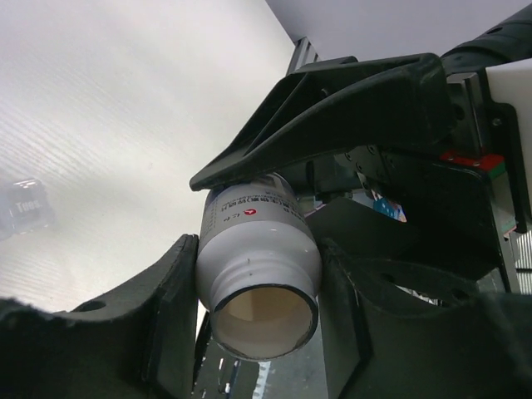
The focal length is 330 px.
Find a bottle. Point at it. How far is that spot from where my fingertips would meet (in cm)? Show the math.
Where the fingertips would meet: at (259, 241), depth ~ 14.9 cm
Bottle: at (259, 261), depth ~ 10.8 cm
Forward = object depth - fingertip depth = 10.8 - 14.9 = -4.1 cm
Right of the fingertips ~ 0.1 cm
Down from the fingertips ~ 0.2 cm
Total distance = sqrt(forward**2 + right**2 + down**2) = sqrt((-4.1)**2 + 0.1**2 + 0.2**2) = 4.1 cm
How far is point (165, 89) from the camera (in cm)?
37.7
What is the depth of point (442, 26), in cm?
55.8
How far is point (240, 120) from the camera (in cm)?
47.3
